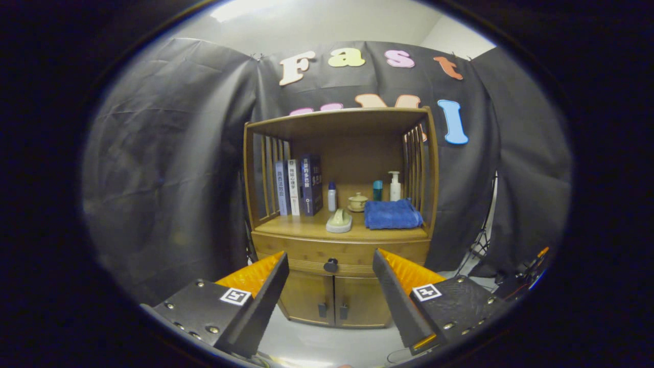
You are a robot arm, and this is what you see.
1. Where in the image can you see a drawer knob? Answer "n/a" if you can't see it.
<330, 265>
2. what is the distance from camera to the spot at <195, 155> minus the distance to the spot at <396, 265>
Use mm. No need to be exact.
It's 406mm farther away.
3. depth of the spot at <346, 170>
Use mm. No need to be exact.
763mm or so.
